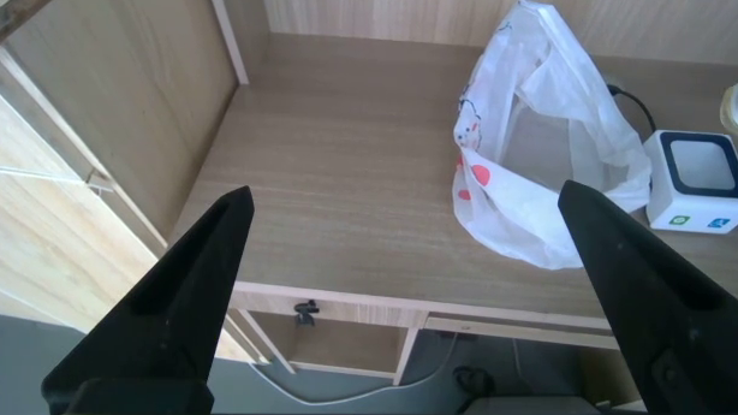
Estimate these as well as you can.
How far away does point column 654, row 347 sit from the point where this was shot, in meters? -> 0.085 meters.
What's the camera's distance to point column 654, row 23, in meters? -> 0.609 meters.
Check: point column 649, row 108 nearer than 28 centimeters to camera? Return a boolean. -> False
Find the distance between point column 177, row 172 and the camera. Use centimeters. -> 49.4 centimeters.
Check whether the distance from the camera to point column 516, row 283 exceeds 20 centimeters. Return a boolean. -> True
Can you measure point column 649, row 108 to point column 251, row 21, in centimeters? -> 61.7 centimeters.
